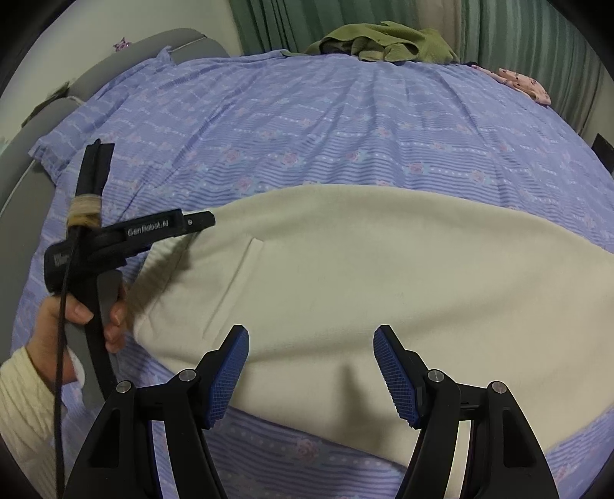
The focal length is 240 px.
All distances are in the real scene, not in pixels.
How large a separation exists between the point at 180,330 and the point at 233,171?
0.218 meters

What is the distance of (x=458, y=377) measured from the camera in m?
0.134

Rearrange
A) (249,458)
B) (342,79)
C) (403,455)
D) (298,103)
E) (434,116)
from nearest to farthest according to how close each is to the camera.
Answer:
(403,455)
(249,458)
(434,116)
(298,103)
(342,79)

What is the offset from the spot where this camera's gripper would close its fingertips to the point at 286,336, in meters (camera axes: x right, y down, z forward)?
(-0.018, 0.014, 0.032)

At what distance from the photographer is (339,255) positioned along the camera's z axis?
19.2 centimetres

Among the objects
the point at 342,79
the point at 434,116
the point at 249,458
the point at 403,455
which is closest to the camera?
the point at 403,455

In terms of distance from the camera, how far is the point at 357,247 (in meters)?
0.193

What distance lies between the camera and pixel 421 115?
30.5cm

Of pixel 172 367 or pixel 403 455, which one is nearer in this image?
pixel 403 455

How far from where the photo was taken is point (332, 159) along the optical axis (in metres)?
0.269

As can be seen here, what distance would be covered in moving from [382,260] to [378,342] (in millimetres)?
91

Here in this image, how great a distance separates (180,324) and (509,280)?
0.292 metres

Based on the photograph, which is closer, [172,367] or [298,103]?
[172,367]

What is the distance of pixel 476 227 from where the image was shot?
18.6cm

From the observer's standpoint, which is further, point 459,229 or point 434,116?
point 434,116

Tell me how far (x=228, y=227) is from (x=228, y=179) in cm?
10.9

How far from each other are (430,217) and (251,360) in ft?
0.634

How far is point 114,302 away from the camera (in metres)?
0.146

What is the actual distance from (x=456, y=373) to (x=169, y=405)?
0.572ft

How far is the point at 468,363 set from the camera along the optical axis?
137 millimetres

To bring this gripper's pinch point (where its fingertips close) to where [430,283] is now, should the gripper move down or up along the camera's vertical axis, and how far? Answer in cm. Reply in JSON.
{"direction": "up", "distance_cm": 2.1}

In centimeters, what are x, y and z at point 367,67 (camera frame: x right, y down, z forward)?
(16.9, -58.7, 51.0)

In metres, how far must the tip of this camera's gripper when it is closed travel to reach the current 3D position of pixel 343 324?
0.040

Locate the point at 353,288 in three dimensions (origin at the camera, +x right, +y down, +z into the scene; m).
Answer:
(0.032, 0.018, 0.176)

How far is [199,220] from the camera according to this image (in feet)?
0.672

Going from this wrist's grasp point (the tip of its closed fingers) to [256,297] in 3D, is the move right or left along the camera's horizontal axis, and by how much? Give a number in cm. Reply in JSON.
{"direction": "left", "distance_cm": 4.4}

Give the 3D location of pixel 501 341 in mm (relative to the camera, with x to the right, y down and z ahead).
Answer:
(155, 62, 139)
